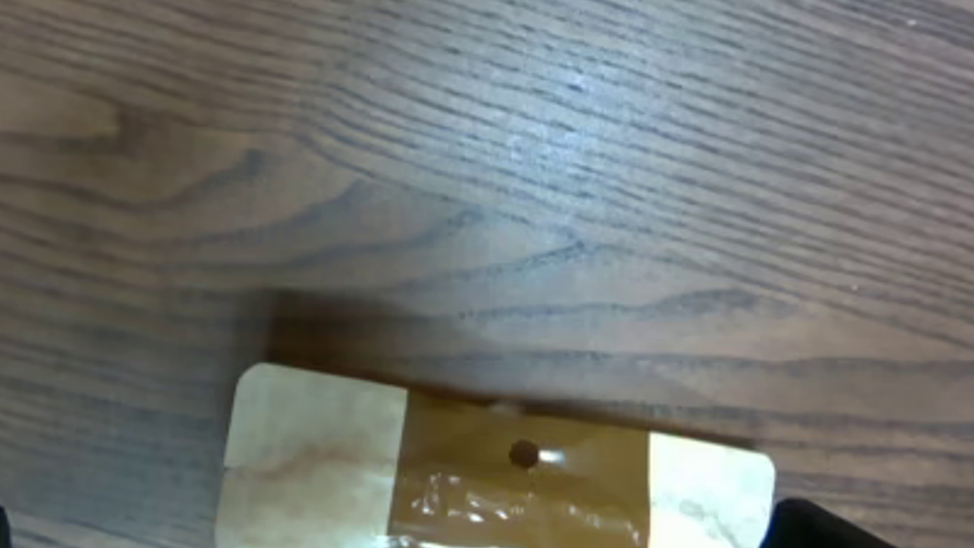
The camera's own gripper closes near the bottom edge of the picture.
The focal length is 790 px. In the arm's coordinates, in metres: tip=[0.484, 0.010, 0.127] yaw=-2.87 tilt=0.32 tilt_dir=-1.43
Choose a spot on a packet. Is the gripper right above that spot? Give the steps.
Packet: pixel (471, 546)
Spot straight below the gripper: (352, 309)
Error right in the picture ≈ 0.029 m
Error up in the picture ≈ -0.052 m
Picture right, in the arm's axes = (cos(yaw), sin(yaw)) = (cos(-2.87), sin(-2.87)) = (-0.963, -0.268)
Picture up, in the arm's axes = (-sin(yaw), cos(yaw)) = (0.268, -0.963)
Move = error right * picture right + error up * picture up = 0.029 * (-0.963, -0.268) + (-0.052) * (0.268, -0.963) = (-0.042, 0.042) m
Goal = tip + move = (0.484, 0.010) + (-0.042, 0.042) = (0.442, 0.052) m
Distance to move = sqrt((-0.042)^2 + 0.042^2) = 0.059 m
Lined up (within 0.02 m)? 0.059 >= 0.02, so no
